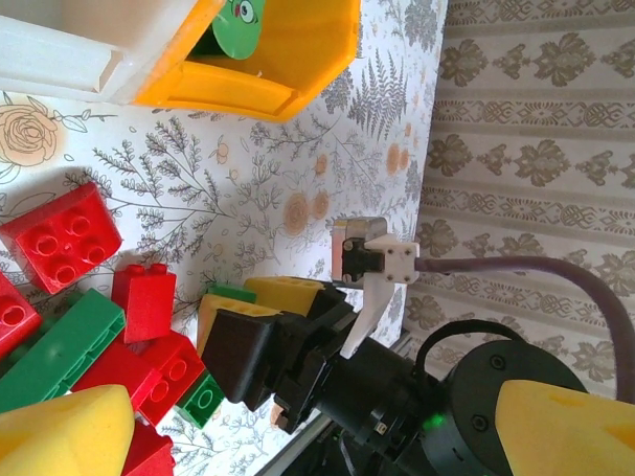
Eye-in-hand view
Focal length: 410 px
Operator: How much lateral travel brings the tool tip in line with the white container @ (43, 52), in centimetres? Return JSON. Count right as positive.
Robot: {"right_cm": -9.5}
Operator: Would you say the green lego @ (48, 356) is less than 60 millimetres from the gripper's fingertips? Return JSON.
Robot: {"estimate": false}
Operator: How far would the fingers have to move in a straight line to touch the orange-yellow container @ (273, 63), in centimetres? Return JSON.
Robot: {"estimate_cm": 22.7}
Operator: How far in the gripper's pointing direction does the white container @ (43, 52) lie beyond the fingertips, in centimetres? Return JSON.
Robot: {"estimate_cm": 8.8}
